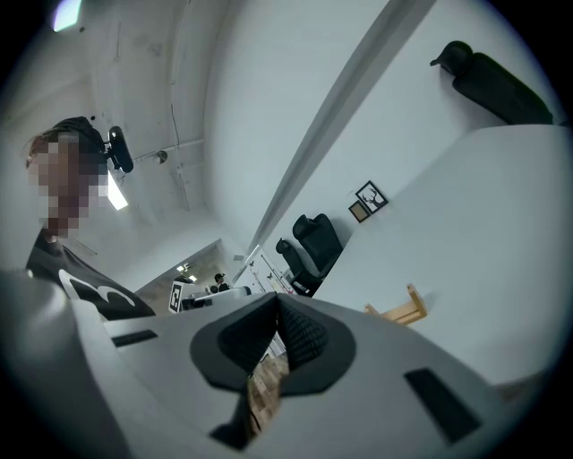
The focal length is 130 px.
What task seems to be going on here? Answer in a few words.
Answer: Unclear; the gripper isn't visibly holding anything.
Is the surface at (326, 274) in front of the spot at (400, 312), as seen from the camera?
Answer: No
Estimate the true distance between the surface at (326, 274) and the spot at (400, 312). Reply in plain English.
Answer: The Euclidean distance from the surface at (326, 274) to the spot at (400, 312) measures 24.4 in.
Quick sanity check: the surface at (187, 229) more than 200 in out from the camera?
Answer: No
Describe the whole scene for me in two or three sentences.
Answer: A tilted wide-angle view shows a bright room with white walls and a high white ceiling, with dark gripper fingers at the bottom centre. A person in a dark top and headgear is on the left, with their face pixelated. Black chairs, small framed pictures on the wall and a light wooden object can be seen to the right of the person.
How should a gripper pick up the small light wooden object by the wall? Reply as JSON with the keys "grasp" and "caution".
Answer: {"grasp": "close the jaws around one of its wooden bars", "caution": "approach slowly and avoid hitting the wall behind it"}
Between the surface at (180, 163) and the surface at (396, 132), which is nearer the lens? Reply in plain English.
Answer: Between the surface at (396, 132) and the surface at (180, 163), the one closer to the camera is the surface at (396, 132).
